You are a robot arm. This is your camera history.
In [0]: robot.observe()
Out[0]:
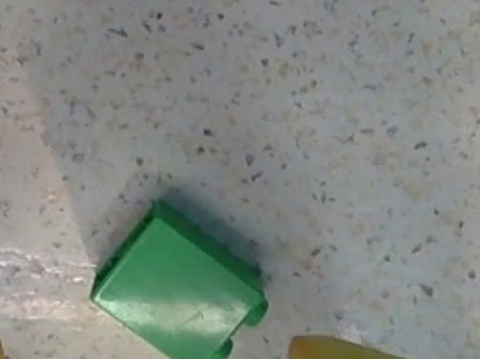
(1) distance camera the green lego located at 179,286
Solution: I'd estimate 8.2 in.
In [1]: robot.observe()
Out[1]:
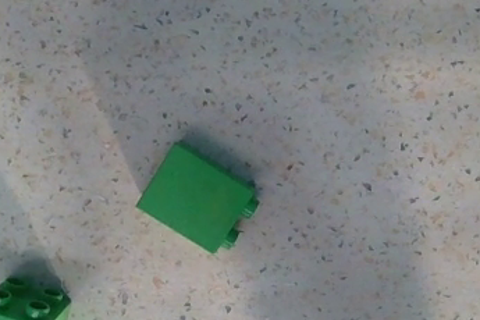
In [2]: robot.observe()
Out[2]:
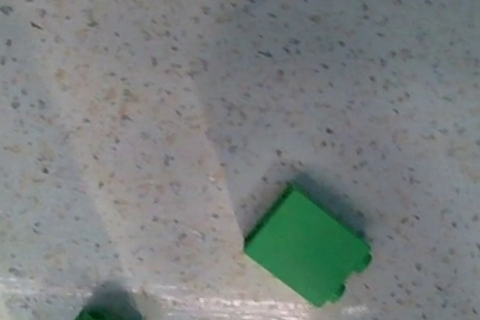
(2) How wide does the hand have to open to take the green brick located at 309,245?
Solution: Best guess: 1.6 in.
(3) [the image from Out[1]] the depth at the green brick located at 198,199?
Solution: Around 8.8 in.
